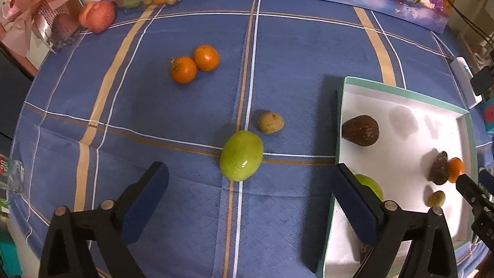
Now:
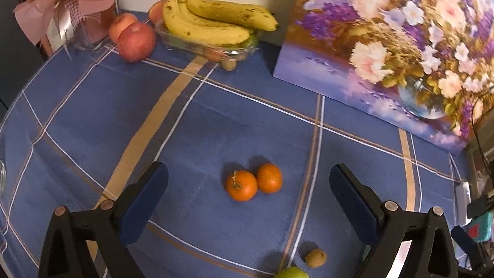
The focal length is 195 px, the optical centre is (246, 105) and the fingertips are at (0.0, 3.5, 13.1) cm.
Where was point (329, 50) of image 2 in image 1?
out of view
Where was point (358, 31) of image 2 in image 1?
out of view
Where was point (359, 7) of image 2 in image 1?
out of view
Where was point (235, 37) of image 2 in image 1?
out of view
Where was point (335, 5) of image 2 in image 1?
out of view
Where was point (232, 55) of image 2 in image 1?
out of view
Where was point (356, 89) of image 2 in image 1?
out of view
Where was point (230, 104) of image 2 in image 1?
[175, 23]
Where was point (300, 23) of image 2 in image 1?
out of view
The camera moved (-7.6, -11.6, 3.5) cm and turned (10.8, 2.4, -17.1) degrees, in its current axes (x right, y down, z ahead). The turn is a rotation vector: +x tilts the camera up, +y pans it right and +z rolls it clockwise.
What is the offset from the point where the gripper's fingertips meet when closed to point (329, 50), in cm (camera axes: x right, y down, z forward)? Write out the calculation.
In image 1: out of view, so can't triangulate
Depth by eye: about 28.1 cm
Right of the camera: about 13.1 cm
Down from the camera: about -8.8 cm
From the fingertips = (right, down, depth) - fingertips = (13.1, -8.8, 28.1) - (0.0, 3.5, 13.1) = (13.1, -12.3, 15.0) cm
If I closed now, would that point be between the fingertips? no
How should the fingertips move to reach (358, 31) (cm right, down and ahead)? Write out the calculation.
In image 1: out of view, so can't triangulate
Depth by eye: about 24.7 cm
Right of the camera: about 17.1 cm
Down from the camera: about -11.4 cm
From the fingertips = (right, down, depth) - fingertips = (17.1, -11.4, 24.7) - (0.0, 3.5, 13.1) = (17.1, -14.9, 11.6) cm
If I closed now, would that point be between the fingertips? no
